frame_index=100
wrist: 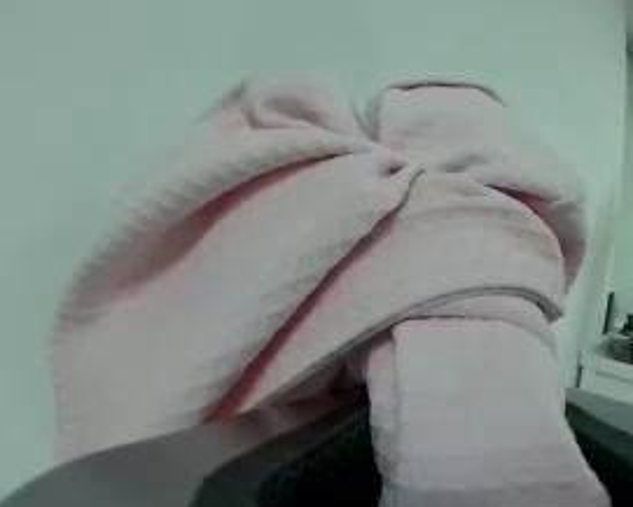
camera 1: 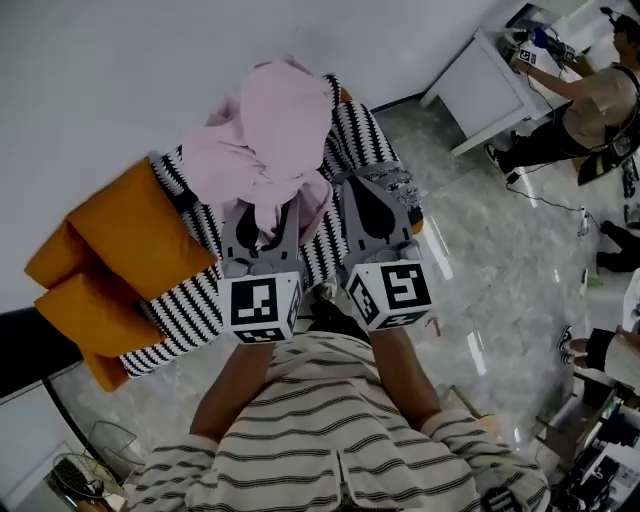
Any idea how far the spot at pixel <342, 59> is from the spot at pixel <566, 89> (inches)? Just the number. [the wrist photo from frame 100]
29.8

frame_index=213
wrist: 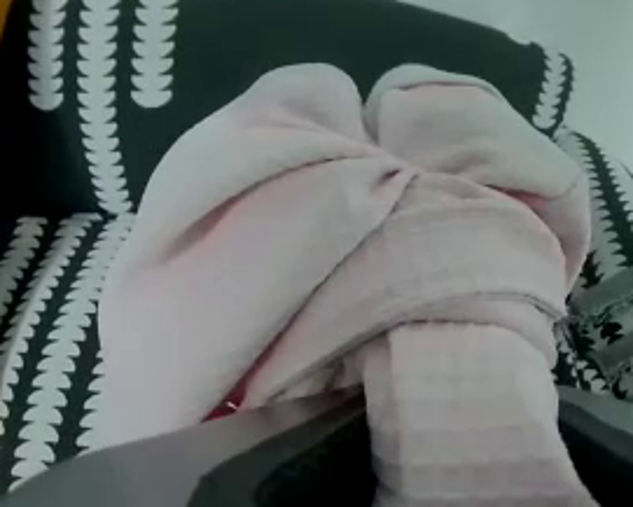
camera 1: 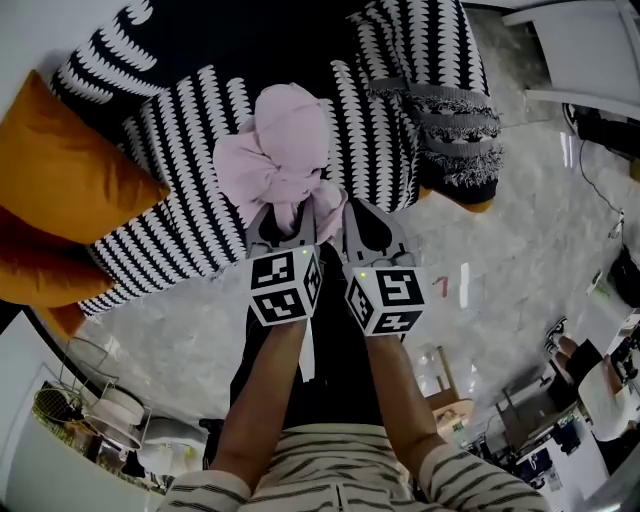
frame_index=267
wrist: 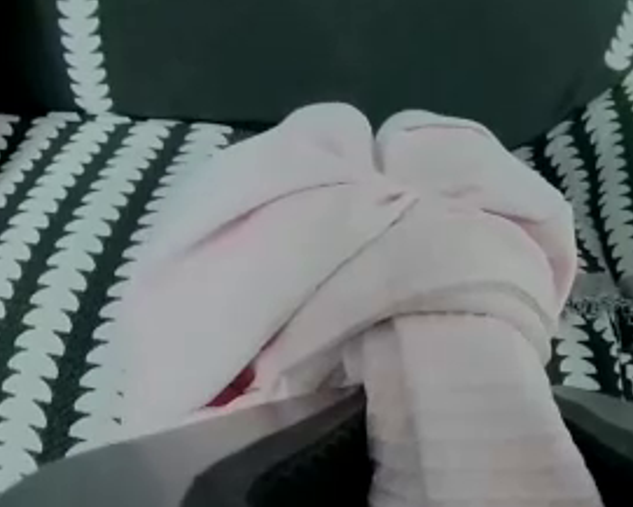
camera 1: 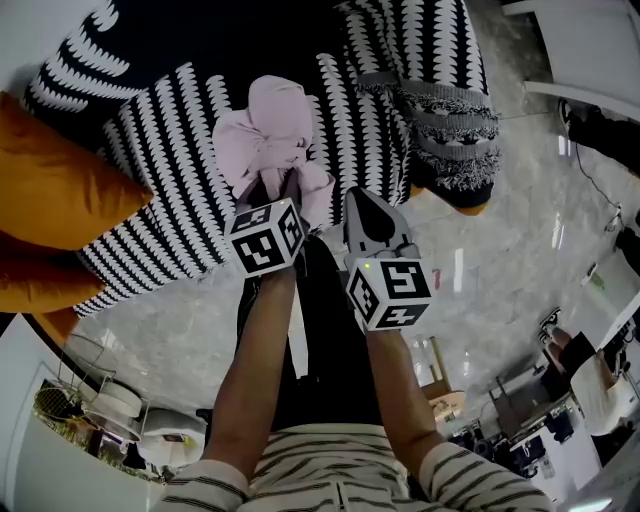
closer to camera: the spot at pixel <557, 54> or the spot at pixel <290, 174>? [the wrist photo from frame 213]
spot at pixel <290, 174>

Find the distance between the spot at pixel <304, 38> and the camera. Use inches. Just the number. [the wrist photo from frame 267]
12.7

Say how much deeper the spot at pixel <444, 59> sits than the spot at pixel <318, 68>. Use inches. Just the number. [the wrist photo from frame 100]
3.4

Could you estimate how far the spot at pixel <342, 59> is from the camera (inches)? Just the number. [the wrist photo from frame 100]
20.0

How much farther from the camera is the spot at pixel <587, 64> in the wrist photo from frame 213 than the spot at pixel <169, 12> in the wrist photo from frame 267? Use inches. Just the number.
5.1

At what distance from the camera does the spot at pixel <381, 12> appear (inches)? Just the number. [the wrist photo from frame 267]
11.7

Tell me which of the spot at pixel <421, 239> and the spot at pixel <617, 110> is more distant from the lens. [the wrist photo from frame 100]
spot at pixel <617, 110>

